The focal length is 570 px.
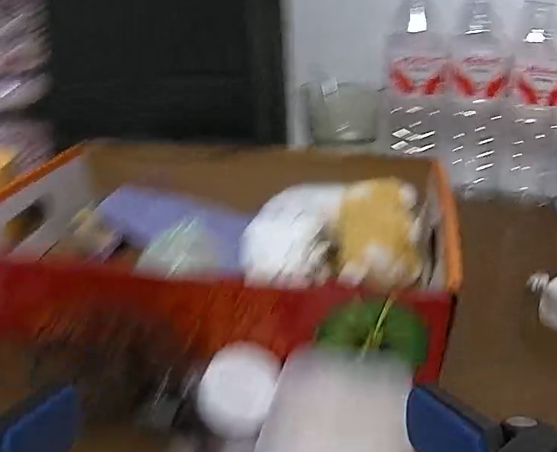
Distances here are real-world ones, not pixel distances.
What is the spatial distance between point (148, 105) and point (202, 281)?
332 millimetres

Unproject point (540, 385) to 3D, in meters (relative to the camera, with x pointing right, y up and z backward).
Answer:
(0.154, -0.090, -0.298)

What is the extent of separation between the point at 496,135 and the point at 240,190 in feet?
0.865

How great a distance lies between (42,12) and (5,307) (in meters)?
0.380

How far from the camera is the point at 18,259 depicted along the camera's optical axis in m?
0.304

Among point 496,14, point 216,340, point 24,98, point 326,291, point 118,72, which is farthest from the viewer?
point 24,98

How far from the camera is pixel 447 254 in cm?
29.9

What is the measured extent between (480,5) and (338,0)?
0.153m

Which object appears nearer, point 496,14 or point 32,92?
point 496,14

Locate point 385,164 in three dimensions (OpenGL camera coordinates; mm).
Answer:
(89, 52, -466)

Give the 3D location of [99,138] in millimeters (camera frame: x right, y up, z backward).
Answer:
(-194, 96, -593)

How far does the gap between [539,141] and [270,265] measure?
32.9 centimetres

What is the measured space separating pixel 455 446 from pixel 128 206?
407mm

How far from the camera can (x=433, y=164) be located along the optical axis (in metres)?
0.456

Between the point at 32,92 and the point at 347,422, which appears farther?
the point at 32,92

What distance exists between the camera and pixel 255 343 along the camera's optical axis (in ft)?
0.954

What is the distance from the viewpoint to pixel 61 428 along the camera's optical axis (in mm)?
108

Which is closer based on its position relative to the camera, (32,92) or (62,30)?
(62,30)

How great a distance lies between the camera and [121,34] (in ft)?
1.782

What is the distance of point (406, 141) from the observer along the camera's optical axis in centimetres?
57.0

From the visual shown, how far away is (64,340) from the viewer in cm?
31.8

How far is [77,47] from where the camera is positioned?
0.562 metres

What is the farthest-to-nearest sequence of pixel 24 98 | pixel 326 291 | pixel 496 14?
pixel 24 98 > pixel 496 14 > pixel 326 291
